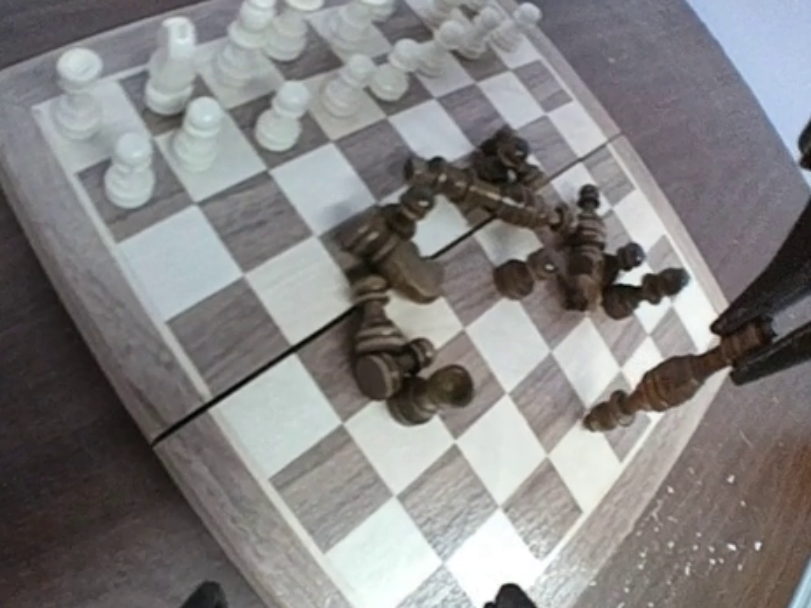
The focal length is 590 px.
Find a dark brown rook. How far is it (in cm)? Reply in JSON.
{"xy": [379, 374], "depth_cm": 18.4}
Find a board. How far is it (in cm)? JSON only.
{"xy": [375, 528], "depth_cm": 18.0}
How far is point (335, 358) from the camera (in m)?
0.193
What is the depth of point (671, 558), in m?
0.257
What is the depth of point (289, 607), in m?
0.162
